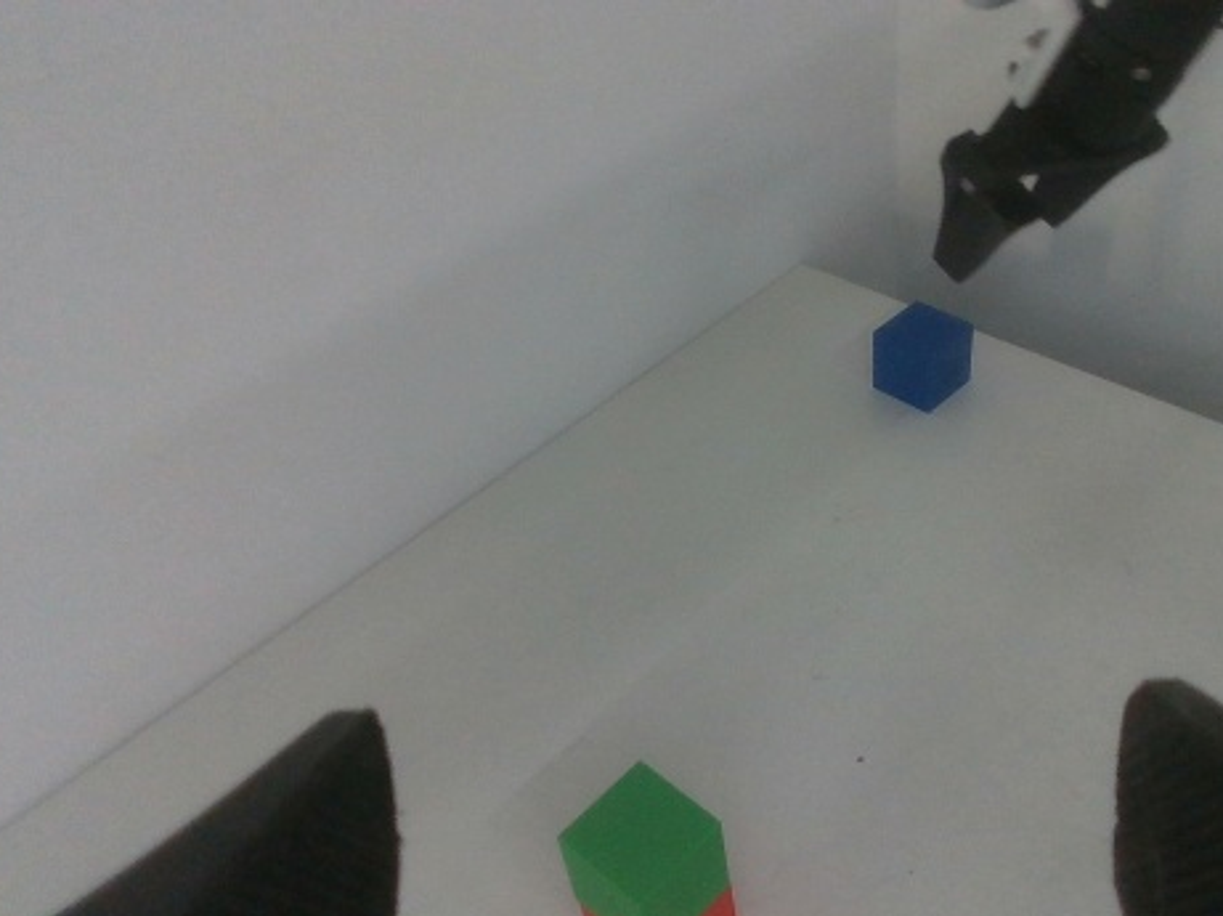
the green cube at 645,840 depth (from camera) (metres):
0.506
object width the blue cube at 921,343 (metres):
0.075
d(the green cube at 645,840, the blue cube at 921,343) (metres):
0.458
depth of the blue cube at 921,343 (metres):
0.851
